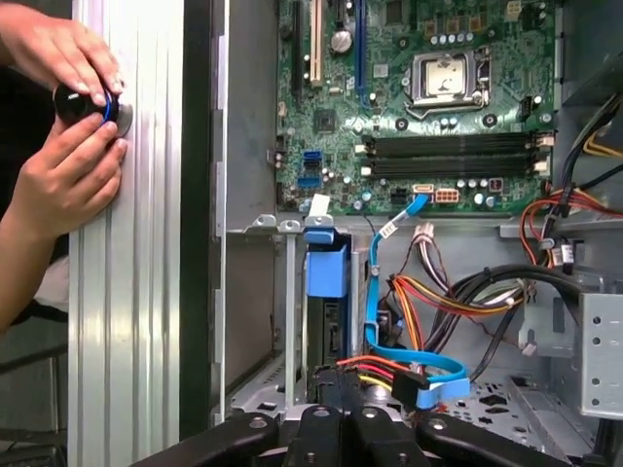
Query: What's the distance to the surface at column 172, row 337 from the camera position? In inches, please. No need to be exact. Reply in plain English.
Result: The range from the camera to the surface at column 172, row 337 is 17 in.
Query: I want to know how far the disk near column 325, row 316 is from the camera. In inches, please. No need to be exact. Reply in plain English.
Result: The distance between the camera and the disk near column 325, row 316 comes out to 9 in.
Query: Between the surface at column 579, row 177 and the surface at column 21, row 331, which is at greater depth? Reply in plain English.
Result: Comparing how far the surface at column 579, row 177 and the surface at column 21, row 331 are from the camera, the farther is the surface at column 21, row 331.
